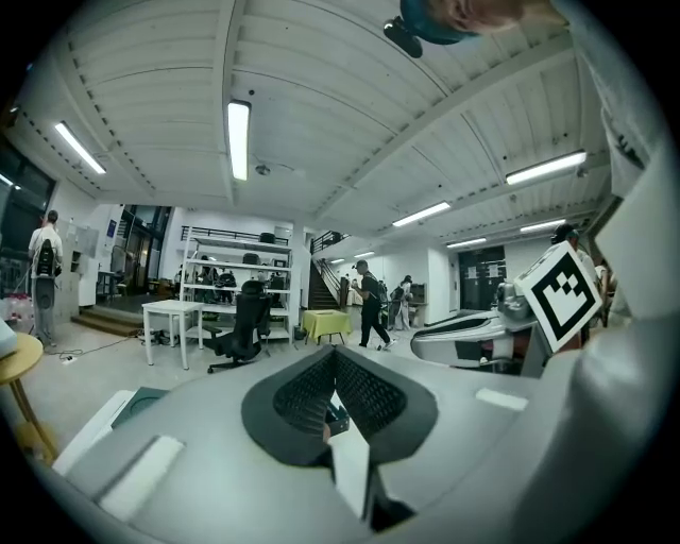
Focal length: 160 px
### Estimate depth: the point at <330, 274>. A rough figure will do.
In camera coordinates, the point at <330, 274> has a depth of 6.45 m.

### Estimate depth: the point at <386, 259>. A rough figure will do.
In camera coordinates, the point at <386, 259> has a depth of 5.74 m.

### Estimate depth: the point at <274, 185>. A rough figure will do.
In camera coordinates, the point at <274, 185> has a depth of 2.68 m.

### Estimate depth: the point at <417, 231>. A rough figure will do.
In camera coordinates, the point at <417, 231> has a depth of 4.46 m.

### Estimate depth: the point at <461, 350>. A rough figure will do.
In camera coordinates, the point at <461, 350> has a depth of 0.12 m.

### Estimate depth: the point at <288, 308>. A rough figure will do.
In camera coordinates, the point at <288, 308> has a depth of 3.16 m.

